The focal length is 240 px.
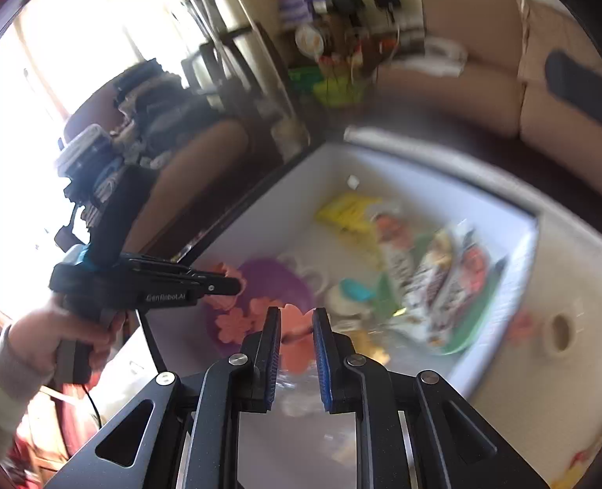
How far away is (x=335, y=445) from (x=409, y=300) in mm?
169

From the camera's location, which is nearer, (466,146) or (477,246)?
(477,246)

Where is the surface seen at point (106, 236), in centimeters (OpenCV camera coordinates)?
(-13.1, -0.6, 12.4)

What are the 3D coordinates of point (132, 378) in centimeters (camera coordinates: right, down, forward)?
(-24.8, 19.7, 25.0)

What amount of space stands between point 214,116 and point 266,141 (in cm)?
23.6

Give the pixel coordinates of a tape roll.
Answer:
(559, 334)

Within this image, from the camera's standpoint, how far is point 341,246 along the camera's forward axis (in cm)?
32.7

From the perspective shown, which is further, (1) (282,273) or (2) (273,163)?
(2) (273,163)

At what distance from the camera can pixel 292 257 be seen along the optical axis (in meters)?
0.33

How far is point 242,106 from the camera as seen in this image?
2.466 ft

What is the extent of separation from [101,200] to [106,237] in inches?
30.32

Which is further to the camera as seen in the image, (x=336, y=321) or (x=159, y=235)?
(x=159, y=235)

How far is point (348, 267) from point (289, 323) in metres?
0.18

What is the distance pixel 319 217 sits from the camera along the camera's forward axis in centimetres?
35.6

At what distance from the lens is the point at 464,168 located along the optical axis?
32.2 cm

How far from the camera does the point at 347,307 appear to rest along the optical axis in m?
0.25

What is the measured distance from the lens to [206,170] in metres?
0.77

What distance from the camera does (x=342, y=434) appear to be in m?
0.18
